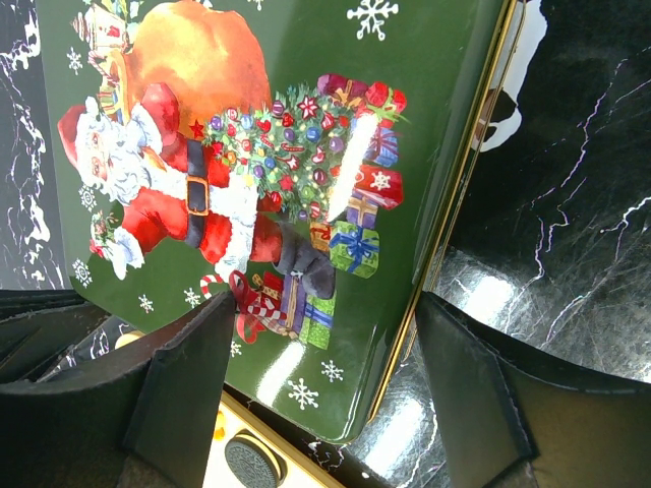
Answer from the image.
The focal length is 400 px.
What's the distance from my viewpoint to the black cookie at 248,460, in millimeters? 268 millimeters
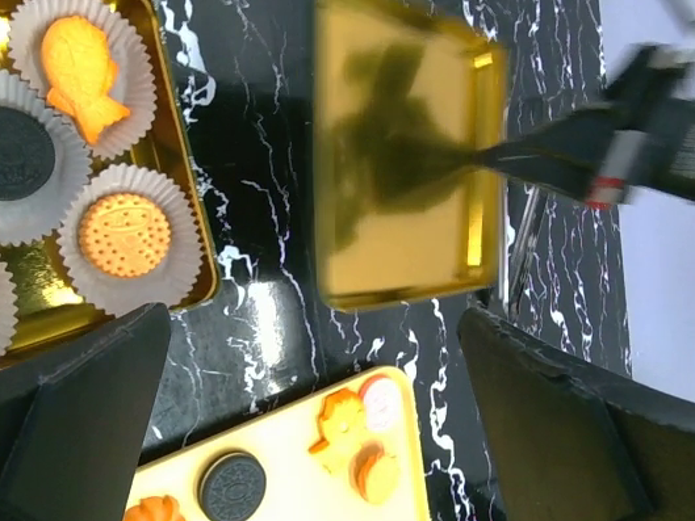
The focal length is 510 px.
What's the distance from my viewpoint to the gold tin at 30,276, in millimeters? 262 millimeters
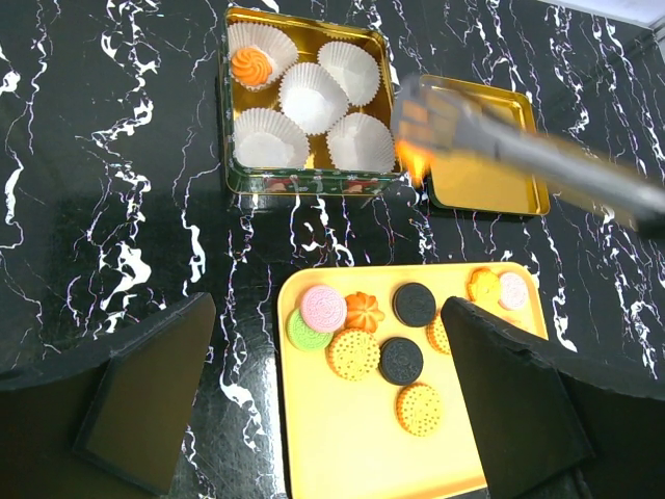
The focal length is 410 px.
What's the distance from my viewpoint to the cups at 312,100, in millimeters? 416 millimeters
